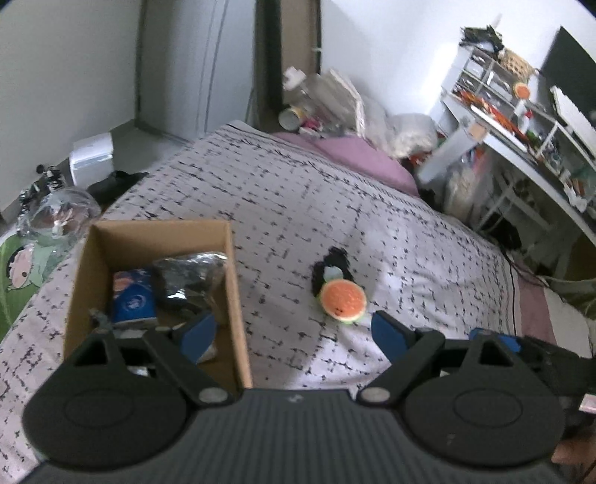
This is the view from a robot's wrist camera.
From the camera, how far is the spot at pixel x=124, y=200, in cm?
Maybe 37.5 centimeters.
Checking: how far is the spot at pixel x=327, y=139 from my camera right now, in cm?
Depth: 64.7 centimeters.
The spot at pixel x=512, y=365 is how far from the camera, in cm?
6.2 centimeters.
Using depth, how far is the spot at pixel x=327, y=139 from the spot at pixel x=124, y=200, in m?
I get 0.483 meters.
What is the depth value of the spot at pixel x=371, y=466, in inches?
Somewhere near 1.5 inches.
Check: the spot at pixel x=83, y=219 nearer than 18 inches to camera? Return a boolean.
False
